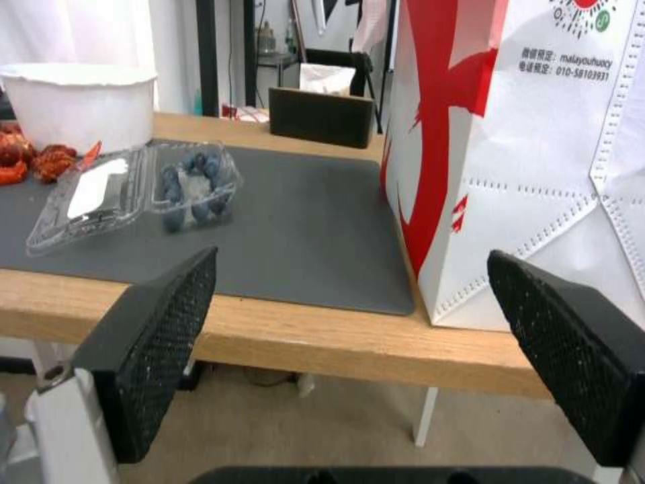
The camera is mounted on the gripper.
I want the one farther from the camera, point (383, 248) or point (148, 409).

Point (383, 248)

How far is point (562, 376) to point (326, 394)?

122.8 cm

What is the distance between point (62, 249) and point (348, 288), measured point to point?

27.8 cm

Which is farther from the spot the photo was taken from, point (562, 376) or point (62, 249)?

Point (62, 249)

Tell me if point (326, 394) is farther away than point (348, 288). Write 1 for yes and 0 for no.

1

